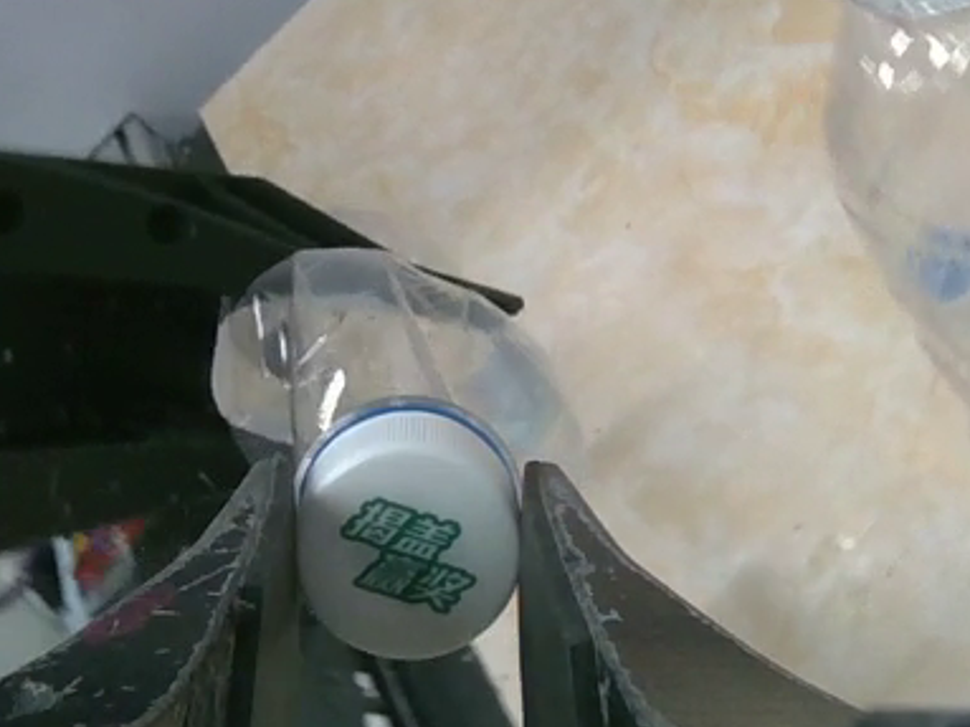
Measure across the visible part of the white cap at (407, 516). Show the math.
Physical size ≈ 3.2 cm
Edges: (407, 401), (407, 659)
Size in pixels = 659 - 401 = 258 px
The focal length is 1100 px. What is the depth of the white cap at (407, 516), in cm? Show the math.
Distance from the camera = focal length × physical size / size in pixels = 1100 × 3.2 / 258 = 13.6 cm
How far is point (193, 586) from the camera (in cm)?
9.9
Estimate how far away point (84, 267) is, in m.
0.200
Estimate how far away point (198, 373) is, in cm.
24.6
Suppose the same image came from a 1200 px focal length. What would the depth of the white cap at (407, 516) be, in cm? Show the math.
Distance from the camera = focal length × physical size / size in pixels = 1200 × 3.2 / 258 = 14.9 cm
